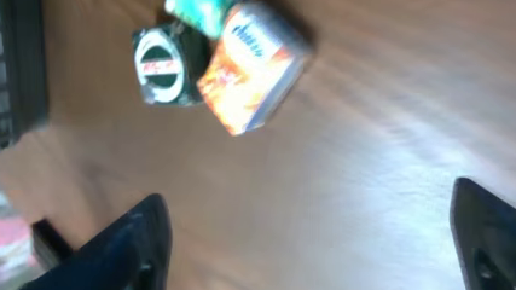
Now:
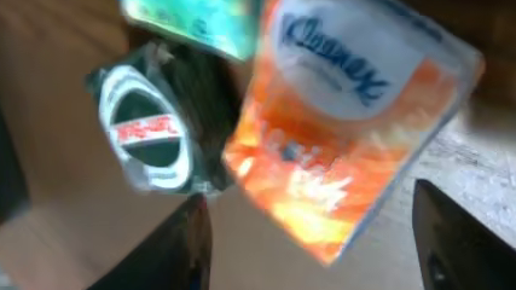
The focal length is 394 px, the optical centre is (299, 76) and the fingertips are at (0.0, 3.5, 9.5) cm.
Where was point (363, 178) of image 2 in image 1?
[254, 92]
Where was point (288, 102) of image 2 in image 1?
[228, 57]
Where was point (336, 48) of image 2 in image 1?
[250, 39]
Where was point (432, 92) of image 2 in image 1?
[281, 59]
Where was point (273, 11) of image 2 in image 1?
[230, 21]
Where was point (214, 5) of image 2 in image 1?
[207, 13]
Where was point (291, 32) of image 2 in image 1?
[235, 30]
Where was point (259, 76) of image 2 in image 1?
[219, 46]
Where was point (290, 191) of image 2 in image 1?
[224, 96]
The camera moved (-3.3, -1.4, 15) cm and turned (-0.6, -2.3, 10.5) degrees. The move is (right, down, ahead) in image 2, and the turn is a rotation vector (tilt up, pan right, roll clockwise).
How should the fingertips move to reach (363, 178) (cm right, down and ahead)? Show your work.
In image 1: (254, 92)
Lens distortion: small
Without the rotation = (254, 92) rotated by (0.6, 2.3, -10.5) degrees = (273, 94)
Disparity in x = 273 − 363 = -90 px
Pixels from centre = 273 − 299 = -26 px
Depth = (focal length × move right − pixels from centre × move ahead) ÷ disparity = (394 × (-3.3) − (-26) × 15) ÷ (-90) = (-1300.2 − (-390)) ÷ (-90) = -910.2 ÷ (-90) = 10.1 cm
Right of the camera = (x − centre x) × depth ÷ focal length = (363 − 299) × 10.1 ÷ 394 = 1.6 cm
Down from the camera = (y − centre y) × depth ÷ focal length = (178 − 76) × 10.1 ÷ 394 = 2.6 cm
From the fingertips = (right, down, depth) − fingertips = (1.6, 2.6, 10.1) − (0.0, 3.5, 9.5) = (1.6, -0.9, 0.6) cm
If I closed now, would that point be between the fingertips? maybe
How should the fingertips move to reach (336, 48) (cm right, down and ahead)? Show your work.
In image 1: (250, 39)
Lens distortion: small
Without the rotation = (250, 39) rotated by (0.6, 2.3, -10.5) degrees = (260, 43)
Disparity in x = 260 − 336 = -76 px
Pixels from centre = 260 − 299 = -39 px
Depth = (focal length × move right − pixels from centre × move ahead) ÷ disparity = (394 × (-3.3) − (-39) × 15) ÷ (-76) = (-1300.2 − (-585)) ÷ (-76) = -715.2 ÷ (-76) = 9.4 cm
Right of the camera = (x − centre x) × depth ÷ focal length = (336 − 299) × 9.4 ÷ 394 = 0.9 cm
Down from the camera = (y − centre y) × depth ÷ focal length = (48 − 76) × 9.4 ÷ 394 = -0.7 cm
From the fingertips = (right, down, depth) − fingertips = (0.9, -0.7, 9.4) − (0.0, 3.5, 9.5) = (0.9, -4.2, -0.1) cm
If I closed now, would that point be between the fingertips? no
